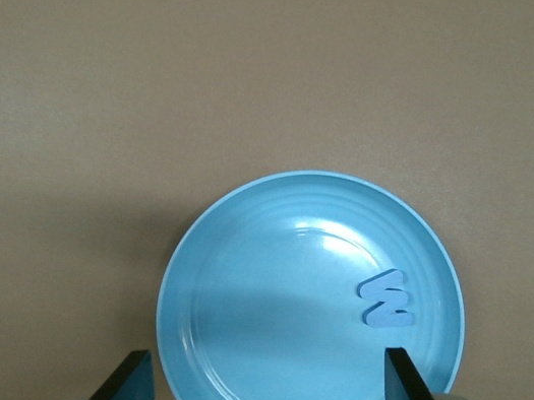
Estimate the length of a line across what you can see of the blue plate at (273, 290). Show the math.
Physical size ≈ 19.6 cm
Edges: (157, 311), (463, 311)
Size in pixels = 463 - 157 = 306 px
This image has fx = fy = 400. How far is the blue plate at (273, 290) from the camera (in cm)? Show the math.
Distance from the camera = focal length * physical size / size in pixels = 400 * 19.6 / 306 = 25.6 cm
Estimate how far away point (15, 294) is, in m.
0.28
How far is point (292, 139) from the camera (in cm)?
27.6
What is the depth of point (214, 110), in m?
0.28
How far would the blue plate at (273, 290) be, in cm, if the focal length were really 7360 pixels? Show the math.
Distance from the camera = focal length * physical size / size in pixels = 7360 * 19.6 / 306 = 471.4 cm
